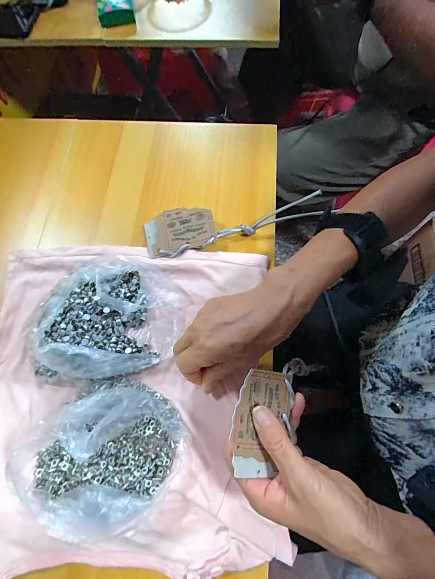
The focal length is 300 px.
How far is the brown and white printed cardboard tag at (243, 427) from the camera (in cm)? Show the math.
Opposite edges: (261, 369), (261, 478)
True span ~ 9.4 cm
Span in the image = 478 - 369 = 109 px
Depth = focal length * true span / span in the image = 300 * 9.4 / 109 = 25.9 cm
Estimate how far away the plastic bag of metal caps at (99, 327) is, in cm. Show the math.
Opposite edges: (35, 323), (185, 323)
True span ~ 16.4 cm
Span in the image = 185 - 35 = 150 px
Depth = focal length * true span / span in the image = 300 * 16.4 / 150 = 32.8 cm
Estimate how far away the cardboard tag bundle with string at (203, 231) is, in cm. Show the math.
Opposite edges: (143, 232), (319, 196)
True span ~ 22.0 cm
Span in the image = sqrt((319 - 143)**2 + (232 - 196)**2) = 180 px
Depth = focal length * true span / span in the image = 300 * 22.0 / 180 = 36.7 cm
